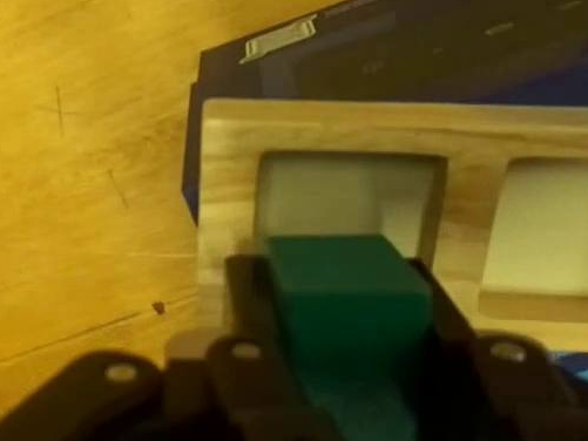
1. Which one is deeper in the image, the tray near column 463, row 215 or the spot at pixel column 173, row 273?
the spot at pixel column 173, row 273
